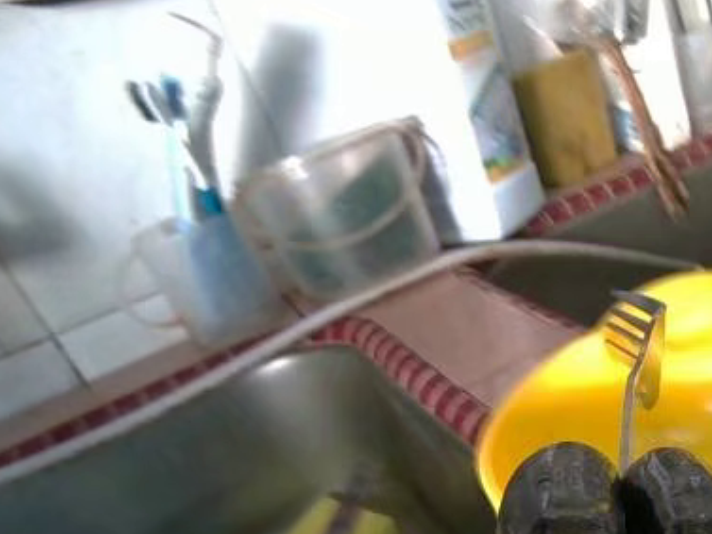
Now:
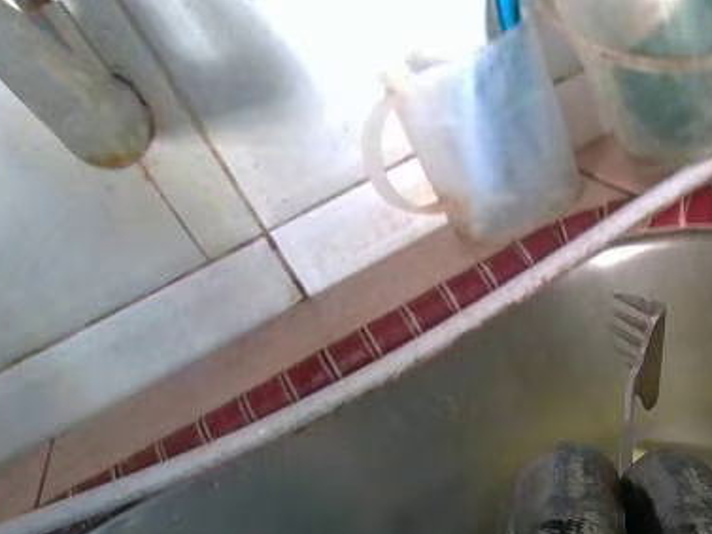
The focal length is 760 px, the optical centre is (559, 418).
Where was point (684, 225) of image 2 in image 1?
[330, 341]
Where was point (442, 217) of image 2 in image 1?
[182, 331]
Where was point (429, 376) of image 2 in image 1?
[151, 435]
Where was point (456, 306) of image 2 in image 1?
[173, 388]
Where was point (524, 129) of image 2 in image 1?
[227, 276]
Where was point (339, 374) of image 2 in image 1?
[84, 430]
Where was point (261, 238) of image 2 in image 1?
[48, 340]
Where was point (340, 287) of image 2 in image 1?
[109, 376]
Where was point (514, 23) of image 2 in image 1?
[217, 212]
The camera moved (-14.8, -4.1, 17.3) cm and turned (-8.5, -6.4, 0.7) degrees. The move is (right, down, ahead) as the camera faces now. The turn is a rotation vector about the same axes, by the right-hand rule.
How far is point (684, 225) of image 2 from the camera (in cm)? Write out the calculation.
Same point in image 1: (330, 341)
Lens distortion: small
With the camera's turn undone = (330, 341) rotated by (8.5, 6.4, -0.7) degrees = (414, 230)
Disparity in x = 414 - 684 = -270 px
Pixels from centre = 414 - 559 = -145 px
Depth = (focal length * move right - pixels from centre * move ahead) / disparity = (760 * (-14.8) - (-145) * 17.3) / (-270) = (-11248 - (-2508.5)) / (-270) = -8739.5 / (-270) = 32.4 cm
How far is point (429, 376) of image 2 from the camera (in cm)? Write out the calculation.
Same point in image 1: (151, 435)
Lens distortion: small
With the camera's turn undone = (151, 435) rotated by (8.5, 6.4, -0.7) degrees = (252, 328)
Disparity in x = 252 - 429 = -177 px
Pixels from centre = 252 - 559 = -307 px
Depth = (focal length * move right - pixels from centre * move ahead) / disparity = (760 * (-14.8) - (-307) * 17.3) / (-177) = (-11248 - (-5311.1)) / (-177) = -5936.9 / (-177) = 33.5 cm
